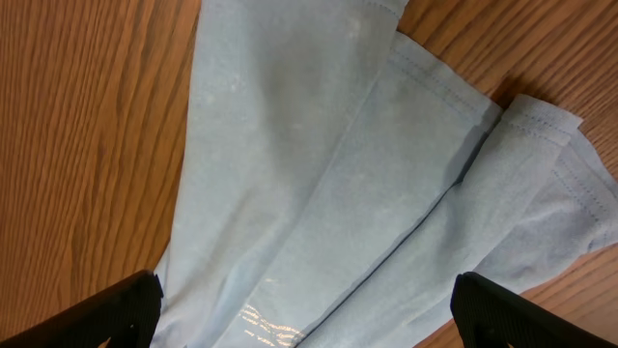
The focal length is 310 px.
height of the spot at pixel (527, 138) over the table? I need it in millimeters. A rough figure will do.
Its height is 18 millimeters.
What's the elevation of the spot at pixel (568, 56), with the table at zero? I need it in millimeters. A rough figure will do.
Its height is 0 millimeters.
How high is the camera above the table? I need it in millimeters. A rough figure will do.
It's 180 millimeters up.
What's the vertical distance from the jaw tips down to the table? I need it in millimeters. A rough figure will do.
The tips are 113 millimeters up.
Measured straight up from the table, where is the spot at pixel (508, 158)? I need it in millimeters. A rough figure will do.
Its height is 17 millimeters.
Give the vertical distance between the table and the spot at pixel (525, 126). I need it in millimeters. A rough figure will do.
It's 17 millimeters up.
